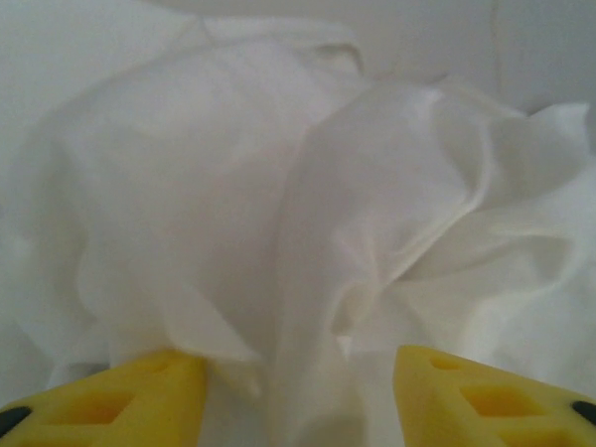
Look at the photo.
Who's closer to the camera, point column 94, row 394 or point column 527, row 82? Should be point column 94, row 394.
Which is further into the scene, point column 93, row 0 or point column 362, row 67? Point column 362, row 67 lies farther out.
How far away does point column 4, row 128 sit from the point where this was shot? Maybe 0.145 meters.
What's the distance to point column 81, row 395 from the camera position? I'd estimate 0.069 meters.
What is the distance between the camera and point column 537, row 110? It's 0.269 meters away.
